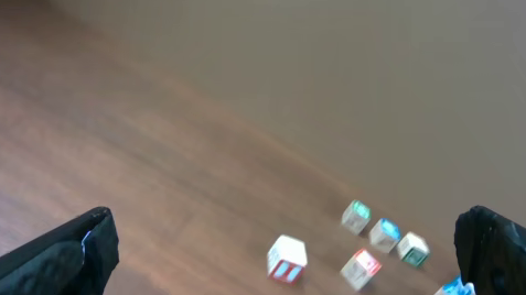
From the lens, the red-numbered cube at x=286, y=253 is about 37 cm away.
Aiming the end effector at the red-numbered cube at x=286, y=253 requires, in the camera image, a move down.
